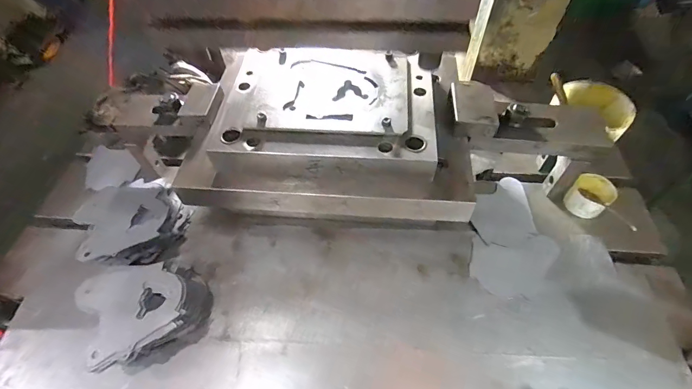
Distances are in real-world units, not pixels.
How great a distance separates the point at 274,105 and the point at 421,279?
36.3 centimetres

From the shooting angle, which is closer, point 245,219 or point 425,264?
point 425,264

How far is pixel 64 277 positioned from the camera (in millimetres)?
638

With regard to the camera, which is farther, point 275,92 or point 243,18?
point 275,92

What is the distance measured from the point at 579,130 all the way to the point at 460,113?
20.4 cm

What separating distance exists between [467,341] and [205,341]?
0.39 m

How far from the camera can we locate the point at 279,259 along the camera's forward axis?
24.23 inches

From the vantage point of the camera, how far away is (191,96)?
604 mm

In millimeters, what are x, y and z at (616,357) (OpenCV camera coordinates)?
(377, 228, 496)

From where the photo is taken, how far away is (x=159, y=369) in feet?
1.69

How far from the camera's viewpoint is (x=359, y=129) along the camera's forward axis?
0.51 m

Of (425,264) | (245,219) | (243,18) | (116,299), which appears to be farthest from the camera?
(245,219)

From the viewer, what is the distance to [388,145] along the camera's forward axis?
1.609 ft

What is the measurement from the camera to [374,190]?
51.1cm

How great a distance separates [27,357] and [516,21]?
107.2 cm

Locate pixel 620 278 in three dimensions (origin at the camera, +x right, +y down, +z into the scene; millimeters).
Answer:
(437, 133, 567)

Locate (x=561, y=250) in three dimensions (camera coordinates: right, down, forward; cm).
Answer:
(35.4, 9.1, 58.6)

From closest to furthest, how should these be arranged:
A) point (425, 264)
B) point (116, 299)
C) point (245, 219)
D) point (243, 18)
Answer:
1. point (243, 18)
2. point (116, 299)
3. point (425, 264)
4. point (245, 219)

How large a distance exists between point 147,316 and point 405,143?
1.416ft

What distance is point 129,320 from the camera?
49.2 centimetres

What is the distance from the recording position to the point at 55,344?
55.0 centimetres

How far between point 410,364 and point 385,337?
52mm
